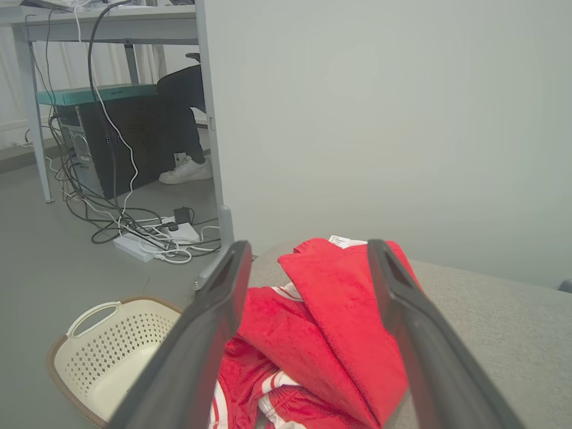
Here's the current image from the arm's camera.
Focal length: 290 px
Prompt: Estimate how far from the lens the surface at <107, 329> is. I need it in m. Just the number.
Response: 0.696

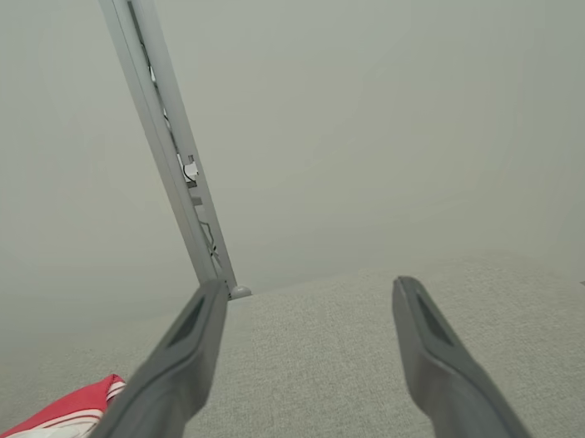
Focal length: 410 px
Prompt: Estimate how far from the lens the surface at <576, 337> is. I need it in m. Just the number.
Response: 0.320

